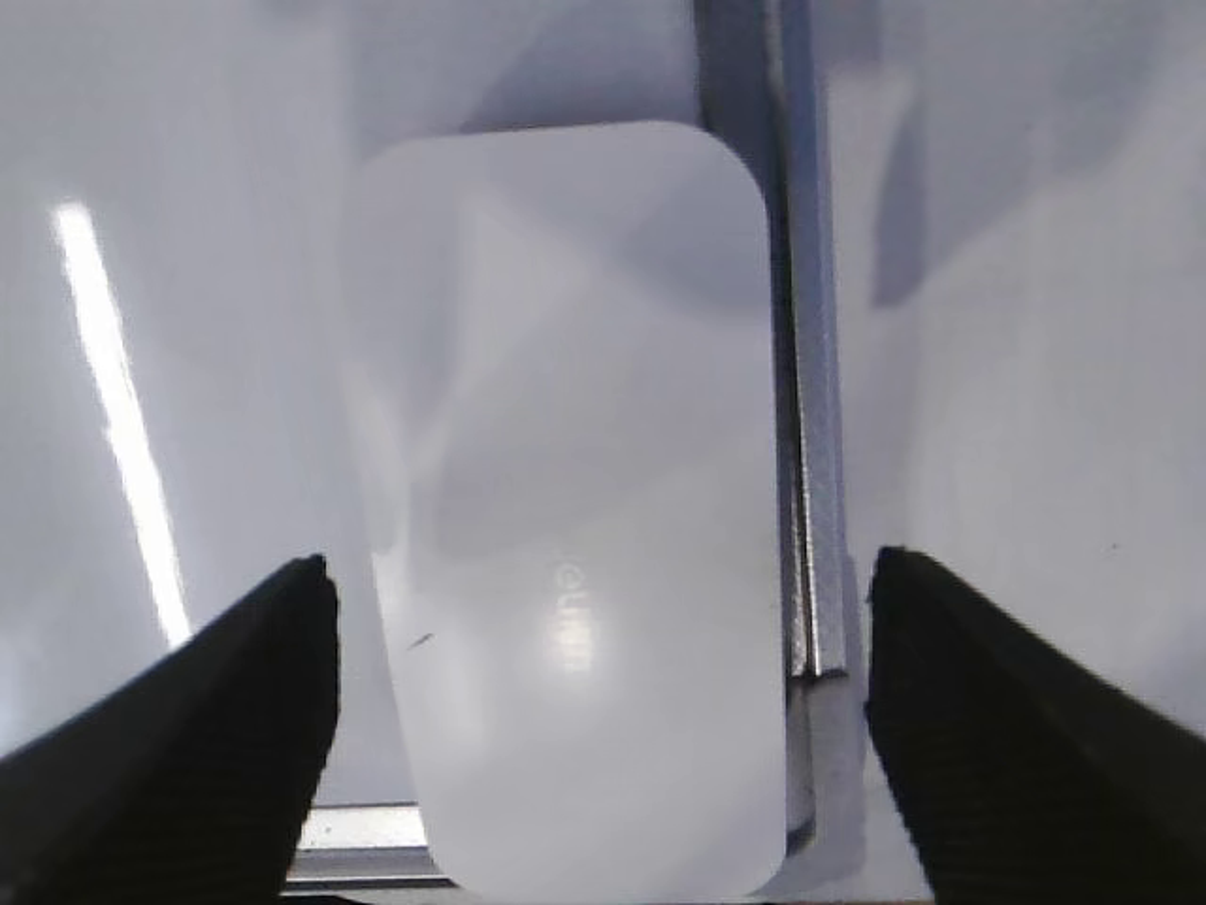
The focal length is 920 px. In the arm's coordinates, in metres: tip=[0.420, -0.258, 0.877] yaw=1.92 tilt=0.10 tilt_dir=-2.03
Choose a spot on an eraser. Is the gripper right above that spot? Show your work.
Eraser: pixel (566, 508)
Spot straight below the gripper: (603, 553)
Offset right in the image ~ -0.005 m
Offset up in the image ~ 0.006 m
Image right, in the arm's axes = (cos(yaw), sin(yaw)) = (cos(1.92), sin(1.92)) = (-0.342, 0.940)
Image up, in the arm's axes = (-sin(yaw), cos(yaw)) = (-0.940, -0.342)
Move = offset right * image right + offset up * image up = -0.005 * (-0.342, 0.940) + 0.006 * (-0.940, -0.342) = (-0.004, -0.007) m
Target = tip + move = (0.420, -0.258) + (-0.004, -0.007) = (0.416, -0.265) m
Length of the move = sqrt((-0.004)**2 + (-0.007)**2) = 0.008 m
Lined up (within 0.02 m)? 0.008 < 0.02, so yes
